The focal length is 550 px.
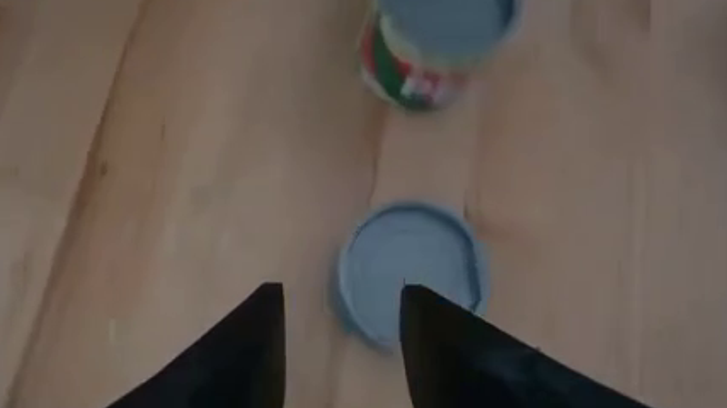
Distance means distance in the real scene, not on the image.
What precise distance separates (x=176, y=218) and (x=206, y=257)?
24 mm

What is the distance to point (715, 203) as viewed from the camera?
305 millimetres

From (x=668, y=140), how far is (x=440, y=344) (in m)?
0.277

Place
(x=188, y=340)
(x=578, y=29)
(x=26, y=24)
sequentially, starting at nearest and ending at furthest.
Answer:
(x=188, y=340)
(x=26, y=24)
(x=578, y=29)

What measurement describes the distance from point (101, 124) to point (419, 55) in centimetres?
15.4

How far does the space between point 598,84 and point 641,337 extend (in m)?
0.134

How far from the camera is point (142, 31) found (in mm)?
276

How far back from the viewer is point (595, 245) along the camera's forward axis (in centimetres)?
28.6

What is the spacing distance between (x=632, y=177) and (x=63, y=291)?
0.936ft

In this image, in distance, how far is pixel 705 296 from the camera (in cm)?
28.9

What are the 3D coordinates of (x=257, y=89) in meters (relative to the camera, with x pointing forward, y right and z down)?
(0.278, -0.054, -0.058)

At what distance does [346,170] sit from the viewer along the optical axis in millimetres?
274

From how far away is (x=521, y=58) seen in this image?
311mm

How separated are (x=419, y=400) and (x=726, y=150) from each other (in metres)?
0.292

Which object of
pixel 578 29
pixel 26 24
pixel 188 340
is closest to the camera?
pixel 188 340

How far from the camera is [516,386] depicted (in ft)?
0.221

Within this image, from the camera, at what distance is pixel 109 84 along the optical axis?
0.868ft

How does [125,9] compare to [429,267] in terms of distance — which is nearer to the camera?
[429,267]

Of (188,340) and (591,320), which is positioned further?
(591,320)

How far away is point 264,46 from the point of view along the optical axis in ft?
0.938

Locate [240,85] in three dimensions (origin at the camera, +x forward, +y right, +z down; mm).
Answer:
(277, -63, -60)

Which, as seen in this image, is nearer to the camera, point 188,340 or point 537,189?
point 188,340

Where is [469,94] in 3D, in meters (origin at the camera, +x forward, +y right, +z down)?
(0.298, 0.054, -0.057)
